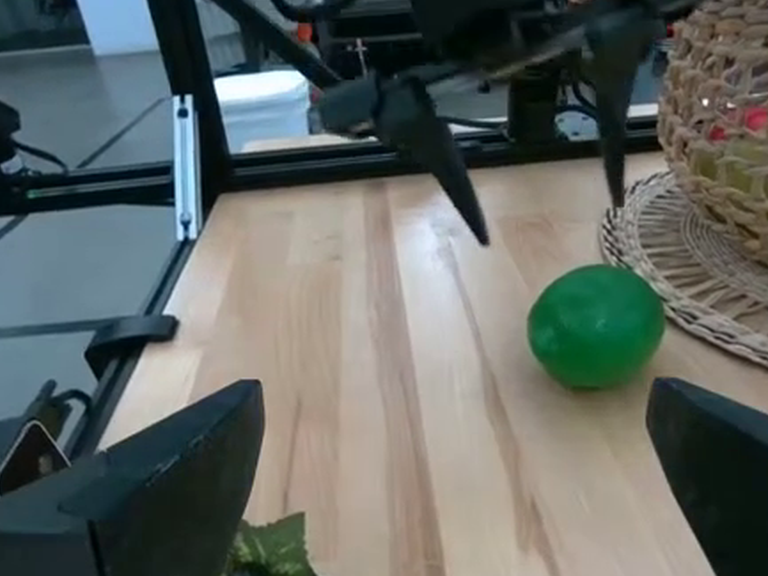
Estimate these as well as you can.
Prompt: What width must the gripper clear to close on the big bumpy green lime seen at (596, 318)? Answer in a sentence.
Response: In reality, the big bumpy green lime seen at (596, 318) is 7.4cm wide.

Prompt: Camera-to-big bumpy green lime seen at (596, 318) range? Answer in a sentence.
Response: The distance from the camera to the big bumpy green lime seen at (596, 318) is 30.1cm.

